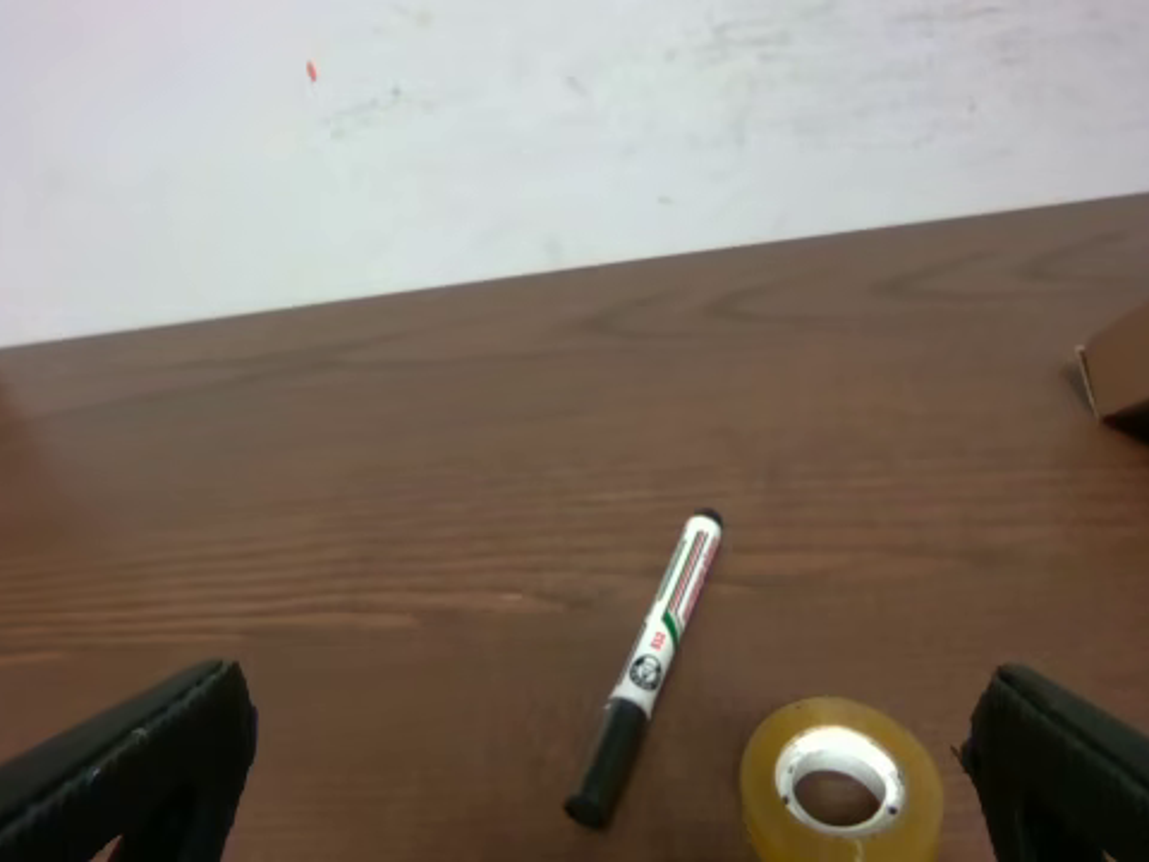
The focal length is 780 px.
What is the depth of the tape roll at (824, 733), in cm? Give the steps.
Physical size ≈ 5.5 cm
Edge pixels: (740, 779), (939, 779)
Apparent size = 939 - 740 = 199 px
Depth = focal length * physical size / apparent size = 780 * 5.5 / 199 = 21.6 cm
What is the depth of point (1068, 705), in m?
0.081
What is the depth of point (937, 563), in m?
0.308
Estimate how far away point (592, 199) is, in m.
0.575
